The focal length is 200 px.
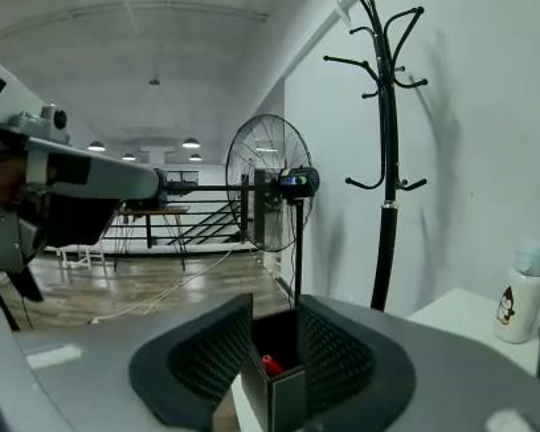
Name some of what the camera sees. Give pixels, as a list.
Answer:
- pen (269, 365)

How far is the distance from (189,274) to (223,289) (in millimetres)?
540

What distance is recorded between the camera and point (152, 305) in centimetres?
160.2

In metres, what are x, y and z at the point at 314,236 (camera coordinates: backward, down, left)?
(-1.364, 0.144, -0.305)

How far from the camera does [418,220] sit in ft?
2.081

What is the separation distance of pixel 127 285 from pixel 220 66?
4.065m

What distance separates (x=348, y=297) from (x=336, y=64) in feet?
4.501

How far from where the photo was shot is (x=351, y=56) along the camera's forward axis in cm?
86.5

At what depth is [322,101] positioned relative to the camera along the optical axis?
1186 mm

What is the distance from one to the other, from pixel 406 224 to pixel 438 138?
338 millimetres

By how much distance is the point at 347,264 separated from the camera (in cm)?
102.7

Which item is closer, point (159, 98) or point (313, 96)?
point (313, 96)

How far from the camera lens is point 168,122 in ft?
15.044

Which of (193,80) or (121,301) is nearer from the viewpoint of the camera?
(121,301)

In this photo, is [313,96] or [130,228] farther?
[130,228]

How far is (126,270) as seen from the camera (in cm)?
218.4

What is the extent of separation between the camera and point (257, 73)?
2.537m

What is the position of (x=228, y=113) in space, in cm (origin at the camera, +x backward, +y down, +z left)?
(-460.4, -256.9, 106.8)
